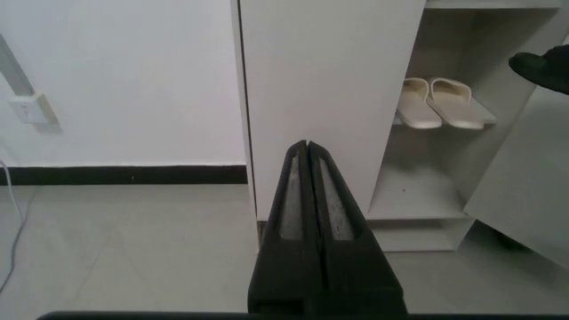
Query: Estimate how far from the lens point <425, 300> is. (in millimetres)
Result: ~601 mm
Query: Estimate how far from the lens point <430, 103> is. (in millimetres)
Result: ~543 mm
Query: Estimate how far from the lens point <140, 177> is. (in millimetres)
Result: ~812 mm
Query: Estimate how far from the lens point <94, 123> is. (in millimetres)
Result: ~721 mm
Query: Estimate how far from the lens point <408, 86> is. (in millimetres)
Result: ~559 mm
